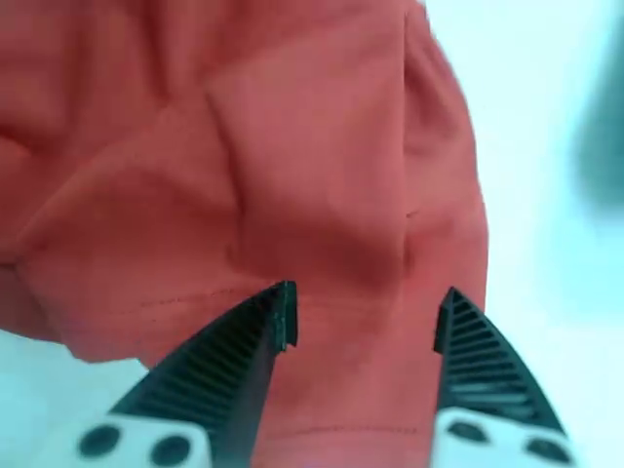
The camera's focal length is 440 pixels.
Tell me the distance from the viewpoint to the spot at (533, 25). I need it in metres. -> 0.132 metres
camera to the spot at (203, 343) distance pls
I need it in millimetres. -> 102 millimetres
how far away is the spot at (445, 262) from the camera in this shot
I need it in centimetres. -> 13.8 centimetres
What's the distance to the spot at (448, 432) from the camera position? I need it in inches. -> 3.0 inches
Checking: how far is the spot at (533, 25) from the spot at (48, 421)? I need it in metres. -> 0.215 metres
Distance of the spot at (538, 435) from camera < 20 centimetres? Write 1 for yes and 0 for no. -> 1
